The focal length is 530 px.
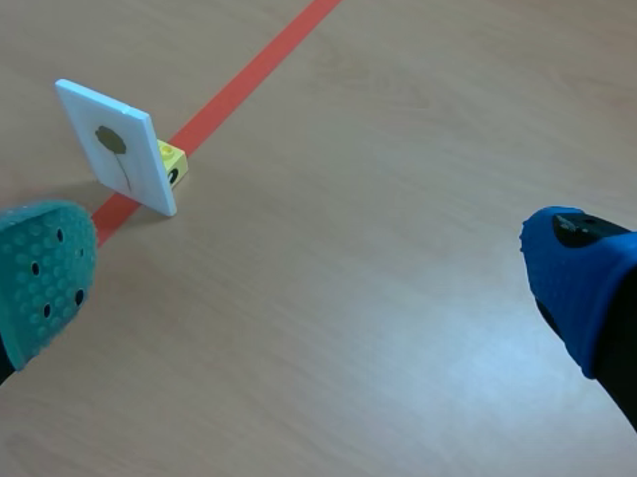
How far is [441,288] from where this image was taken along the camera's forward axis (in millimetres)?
331

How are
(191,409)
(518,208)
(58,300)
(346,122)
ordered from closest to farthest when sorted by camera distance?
(58,300) < (191,409) < (518,208) < (346,122)

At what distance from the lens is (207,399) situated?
11.55 inches

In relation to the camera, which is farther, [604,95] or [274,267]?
[604,95]

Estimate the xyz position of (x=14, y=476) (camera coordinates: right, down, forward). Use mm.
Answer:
(-149, 117, 273)

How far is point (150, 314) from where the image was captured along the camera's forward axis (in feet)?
1.04

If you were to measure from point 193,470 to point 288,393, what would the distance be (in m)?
0.06

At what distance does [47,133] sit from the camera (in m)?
0.38

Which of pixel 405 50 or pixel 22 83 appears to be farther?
pixel 405 50

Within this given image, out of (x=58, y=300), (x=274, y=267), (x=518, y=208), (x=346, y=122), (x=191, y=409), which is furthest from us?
(x=346, y=122)

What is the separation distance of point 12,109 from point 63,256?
13.70 inches

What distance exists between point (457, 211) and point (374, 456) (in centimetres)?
17.0

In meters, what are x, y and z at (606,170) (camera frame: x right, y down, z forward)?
(0.222, -0.052, 0.384)

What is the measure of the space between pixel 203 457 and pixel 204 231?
0.14 meters

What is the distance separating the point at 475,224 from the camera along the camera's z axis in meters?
0.35

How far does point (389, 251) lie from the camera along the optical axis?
1.126 feet

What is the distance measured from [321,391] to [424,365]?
0.203 ft

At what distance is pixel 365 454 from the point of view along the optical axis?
282 millimetres

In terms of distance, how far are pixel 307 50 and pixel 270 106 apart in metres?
0.07

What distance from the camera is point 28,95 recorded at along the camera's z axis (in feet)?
1.30

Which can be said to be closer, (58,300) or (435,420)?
(58,300)

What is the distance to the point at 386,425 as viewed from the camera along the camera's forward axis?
0.949 feet

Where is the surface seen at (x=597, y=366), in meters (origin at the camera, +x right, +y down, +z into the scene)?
(0.049, 0.023, 0.090)
